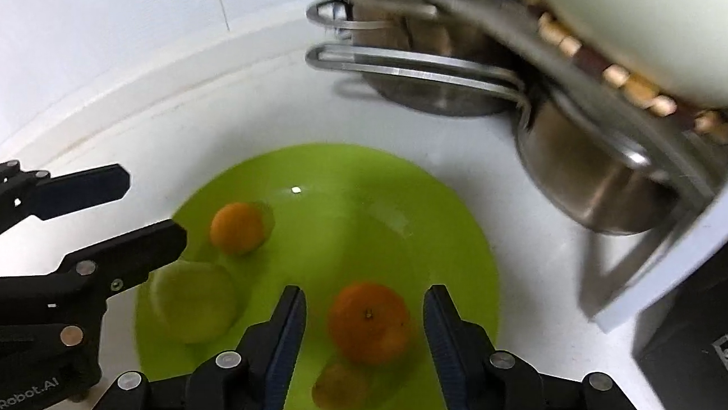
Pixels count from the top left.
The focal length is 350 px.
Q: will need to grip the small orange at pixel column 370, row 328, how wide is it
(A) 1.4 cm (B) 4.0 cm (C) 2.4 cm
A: (B) 4.0 cm
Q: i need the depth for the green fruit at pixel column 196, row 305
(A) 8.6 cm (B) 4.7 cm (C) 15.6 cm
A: (C) 15.6 cm
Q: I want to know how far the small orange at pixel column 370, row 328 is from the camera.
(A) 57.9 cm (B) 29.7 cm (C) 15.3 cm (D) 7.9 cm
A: (C) 15.3 cm
